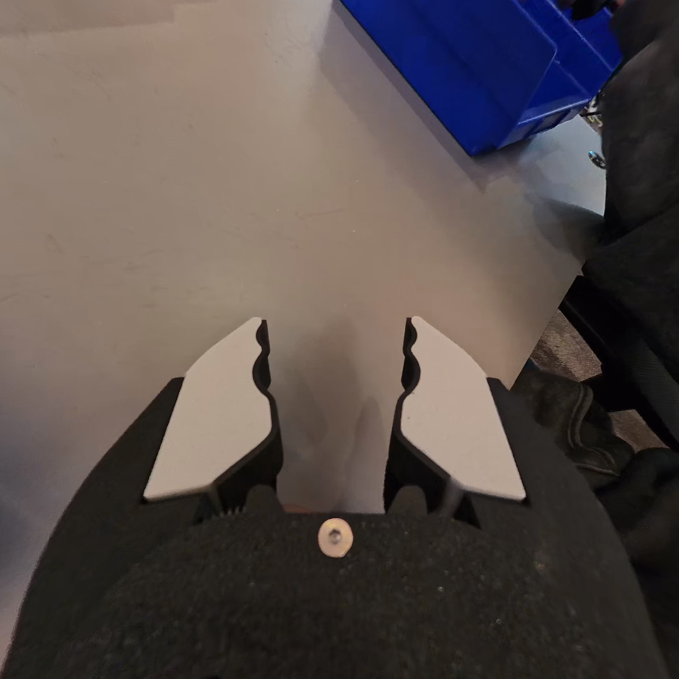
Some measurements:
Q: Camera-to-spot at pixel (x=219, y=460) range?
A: From the lens, the spot at pixel (x=219, y=460) is about 2.6 inches away.
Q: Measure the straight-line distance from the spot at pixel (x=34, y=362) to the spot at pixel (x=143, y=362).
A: The distance of the spot at pixel (x=34, y=362) from the spot at pixel (x=143, y=362) is about 1.8 inches.
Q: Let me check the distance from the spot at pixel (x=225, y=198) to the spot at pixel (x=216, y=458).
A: As the crow flies, the spot at pixel (x=225, y=198) to the spot at pixel (x=216, y=458) is 7.7 inches.
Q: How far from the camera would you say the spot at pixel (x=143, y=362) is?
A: The photo places the spot at pixel (x=143, y=362) at a depth of 6.0 inches.
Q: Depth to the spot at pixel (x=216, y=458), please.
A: From the viewpoint of this photo, the spot at pixel (x=216, y=458) is 2.6 inches away.
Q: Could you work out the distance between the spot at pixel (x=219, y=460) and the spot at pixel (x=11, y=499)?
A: The estimated distance from the spot at pixel (x=11, y=499) to the spot at pixel (x=219, y=460) is 5.1 inches.
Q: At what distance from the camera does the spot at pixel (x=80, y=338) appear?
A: The distance between the lens and the spot at pixel (x=80, y=338) is 5.8 inches.
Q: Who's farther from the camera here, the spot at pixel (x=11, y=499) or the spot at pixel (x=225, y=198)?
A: Comparing how far the spot at pixel (x=11, y=499) and the spot at pixel (x=225, y=198) are from the camera, the farther is the spot at pixel (x=225, y=198).
